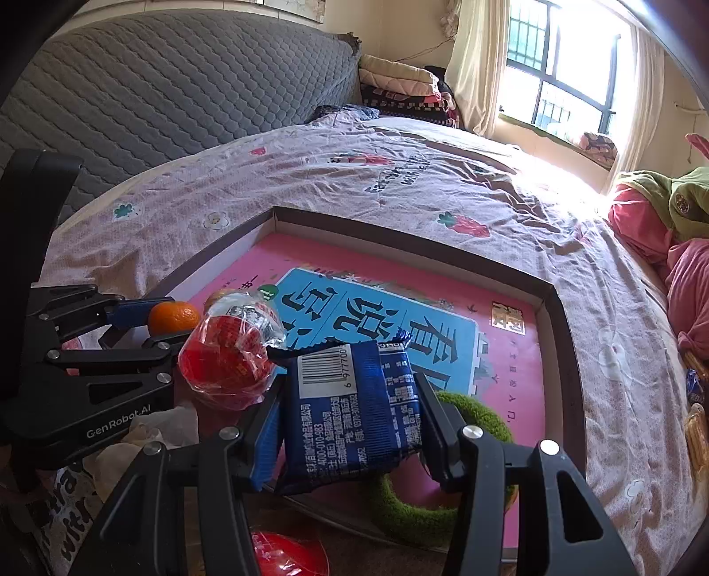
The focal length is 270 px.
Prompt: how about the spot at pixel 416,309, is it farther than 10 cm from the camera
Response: Yes.

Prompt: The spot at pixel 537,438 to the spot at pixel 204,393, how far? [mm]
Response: 190 mm.

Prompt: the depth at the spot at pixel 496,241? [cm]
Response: 31.6 cm.

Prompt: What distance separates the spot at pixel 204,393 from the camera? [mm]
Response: 106 mm.

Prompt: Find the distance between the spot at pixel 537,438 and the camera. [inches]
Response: 5.1 in.

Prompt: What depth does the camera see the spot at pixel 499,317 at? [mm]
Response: 208 mm.

